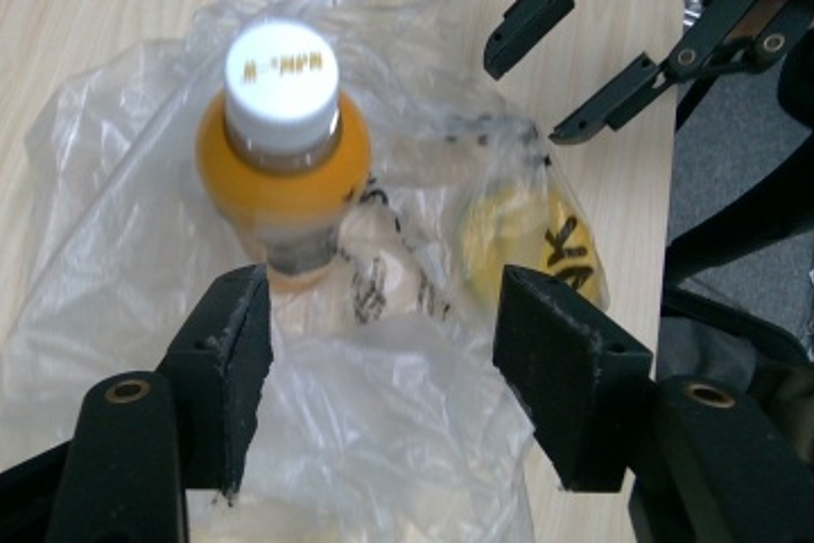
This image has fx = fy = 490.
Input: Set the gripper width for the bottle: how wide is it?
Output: Maybe 5.5 centimeters.
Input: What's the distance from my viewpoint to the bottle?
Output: I'd estimate 13.4 centimeters.
